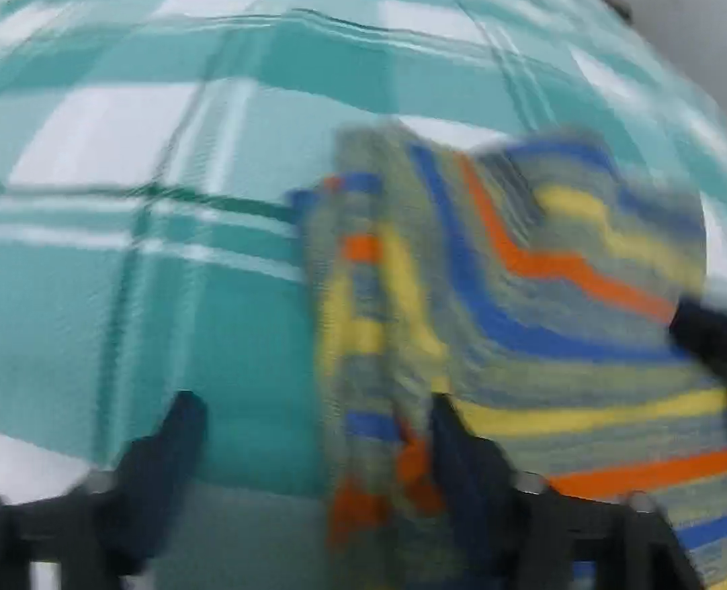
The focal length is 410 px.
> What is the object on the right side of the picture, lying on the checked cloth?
A folded striped cloth item
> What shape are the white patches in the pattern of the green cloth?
Roughly rectangular
> what is distance between the striped garment at pixel (549, 321) and the surface at (371, 325)
around 6.2 cm
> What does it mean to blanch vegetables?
Boil briefly, then cool quickly
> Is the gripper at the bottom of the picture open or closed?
The gripper is open, with its dark fingers spread apart.
> How distant is the surface at (496, 260) from the spot at pixel (112, 321)?
around 12.6 cm
